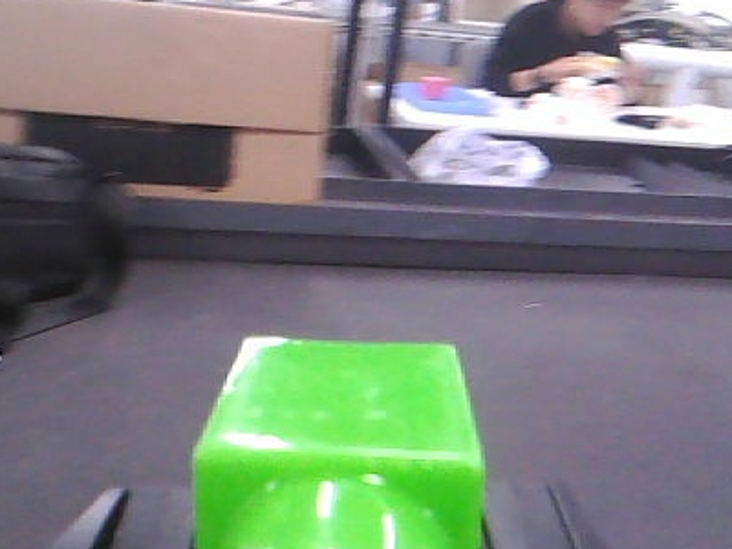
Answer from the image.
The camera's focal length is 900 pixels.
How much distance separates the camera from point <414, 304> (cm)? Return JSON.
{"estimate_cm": 101.7}
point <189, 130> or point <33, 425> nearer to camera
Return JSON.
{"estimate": "point <33, 425>"}
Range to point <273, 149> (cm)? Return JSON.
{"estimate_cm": 104.3}
